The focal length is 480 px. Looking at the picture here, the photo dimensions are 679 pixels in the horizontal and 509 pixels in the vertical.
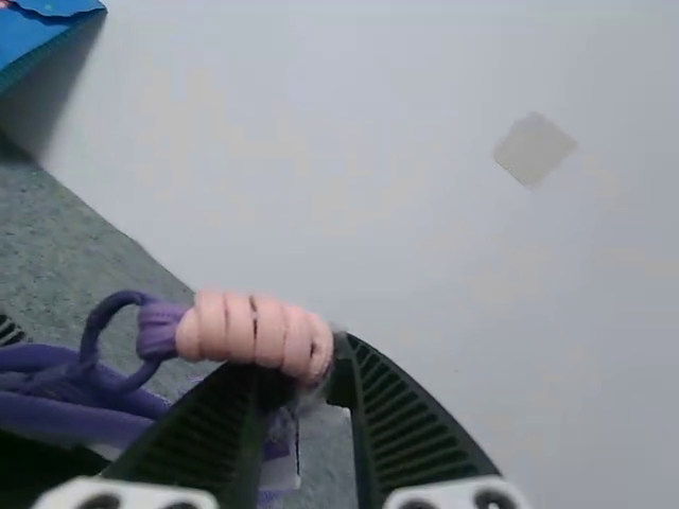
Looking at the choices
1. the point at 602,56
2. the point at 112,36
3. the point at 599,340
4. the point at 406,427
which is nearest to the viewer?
the point at 406,427

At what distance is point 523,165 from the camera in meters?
0.462

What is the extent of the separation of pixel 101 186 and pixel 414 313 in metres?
0.416

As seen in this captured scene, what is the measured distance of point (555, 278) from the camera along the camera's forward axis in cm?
47.8

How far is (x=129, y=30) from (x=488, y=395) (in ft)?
1.878

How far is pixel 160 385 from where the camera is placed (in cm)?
44.6

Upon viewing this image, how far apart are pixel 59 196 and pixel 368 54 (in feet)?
1.370

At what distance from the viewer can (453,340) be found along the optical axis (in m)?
0.523

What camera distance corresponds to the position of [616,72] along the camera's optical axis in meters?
0.424

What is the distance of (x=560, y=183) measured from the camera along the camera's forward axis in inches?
18.00

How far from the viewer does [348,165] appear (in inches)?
20.08

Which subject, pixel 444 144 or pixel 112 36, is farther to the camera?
pixel 112 36

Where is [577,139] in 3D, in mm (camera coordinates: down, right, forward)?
(-107, 211, 444)

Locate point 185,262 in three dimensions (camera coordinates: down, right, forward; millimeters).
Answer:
(9, -204, 593)

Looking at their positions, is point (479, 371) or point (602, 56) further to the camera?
point (479, 371)

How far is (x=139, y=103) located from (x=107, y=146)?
0.234 feet

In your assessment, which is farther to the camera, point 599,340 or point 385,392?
point 599,340

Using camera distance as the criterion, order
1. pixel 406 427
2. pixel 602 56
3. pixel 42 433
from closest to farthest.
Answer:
pixel 406 427, pixel 42 433, pixel 602 56

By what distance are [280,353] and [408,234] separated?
1.376 ft

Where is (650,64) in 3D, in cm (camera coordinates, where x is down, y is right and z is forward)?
(-16.6, 26.1, 41.5)

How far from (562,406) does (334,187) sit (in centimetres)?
33.6

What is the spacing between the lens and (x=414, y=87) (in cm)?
47.3

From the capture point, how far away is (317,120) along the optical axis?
1.665 ft
